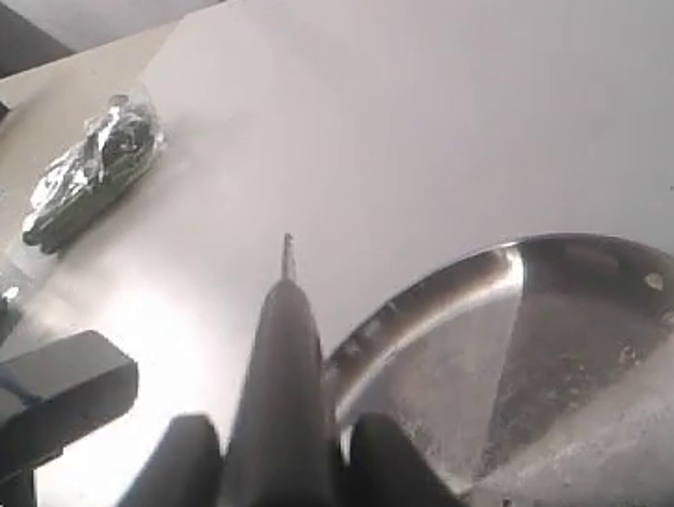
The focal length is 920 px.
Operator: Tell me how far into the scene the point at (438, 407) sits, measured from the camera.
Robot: 47 centimeters.
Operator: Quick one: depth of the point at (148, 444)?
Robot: Around 63 centimeters.
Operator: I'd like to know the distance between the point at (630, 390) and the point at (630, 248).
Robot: approx 7 centimeters
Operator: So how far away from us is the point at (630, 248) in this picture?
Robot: Approximately 44 centimeters.
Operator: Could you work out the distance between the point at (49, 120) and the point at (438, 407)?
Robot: Estimated: 129 centimeters.
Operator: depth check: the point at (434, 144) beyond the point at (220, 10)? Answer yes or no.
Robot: no
